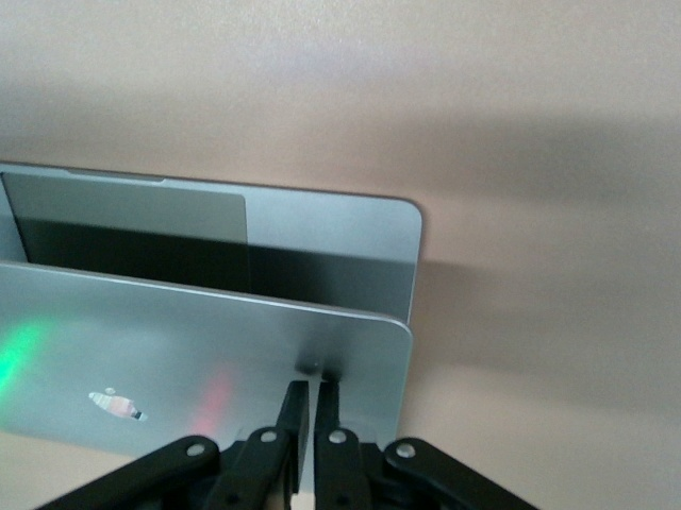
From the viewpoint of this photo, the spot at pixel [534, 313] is 206 millimeters away.
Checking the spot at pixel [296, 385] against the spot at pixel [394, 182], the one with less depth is the spot at pixel [296, 385].
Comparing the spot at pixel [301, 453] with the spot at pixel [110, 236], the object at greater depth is the spot at pixel [110, 236].
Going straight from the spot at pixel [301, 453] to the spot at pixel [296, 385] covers 24 millimeters.
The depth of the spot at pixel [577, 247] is 189 millimeters.
